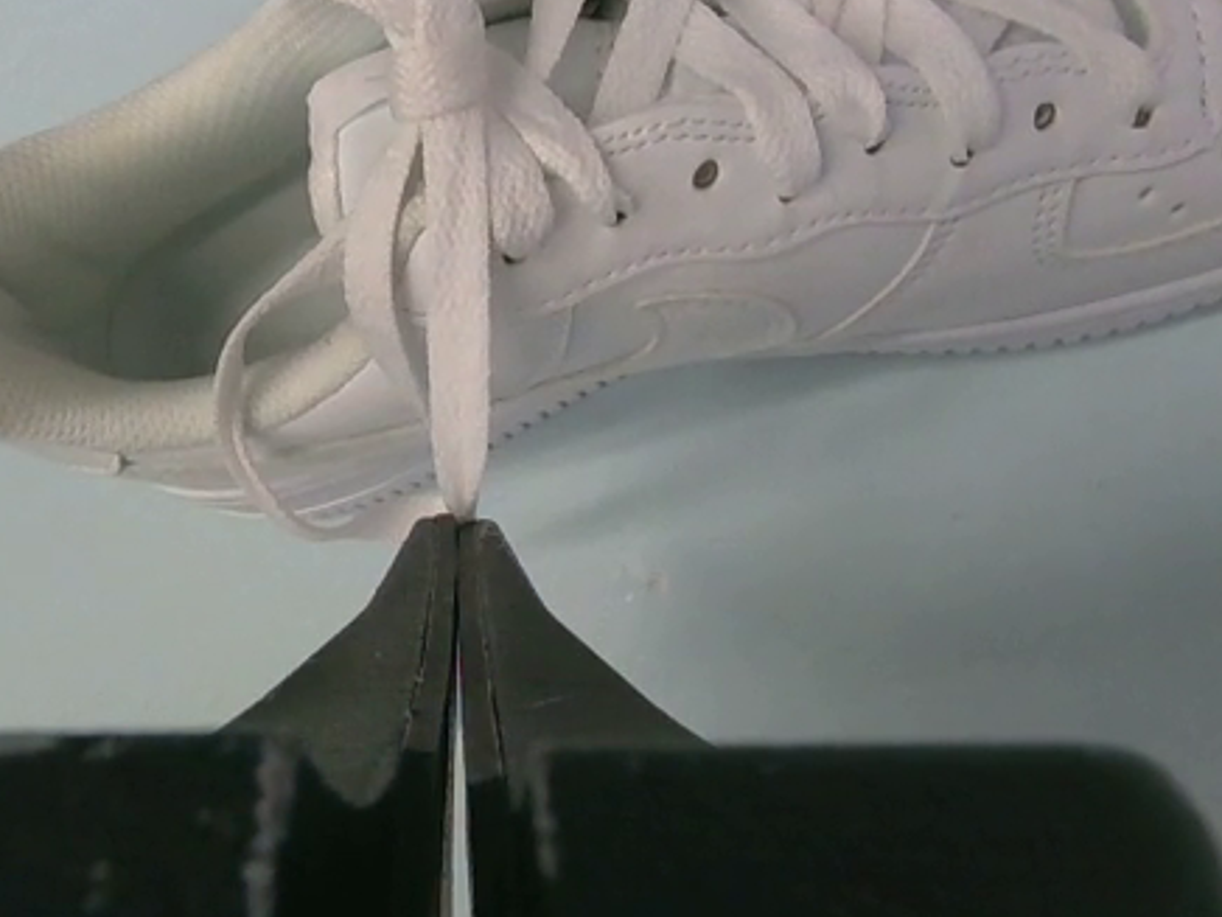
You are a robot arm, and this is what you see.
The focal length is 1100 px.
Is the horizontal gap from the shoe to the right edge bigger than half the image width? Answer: No.
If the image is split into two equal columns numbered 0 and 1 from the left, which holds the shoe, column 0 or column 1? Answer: Column 1.
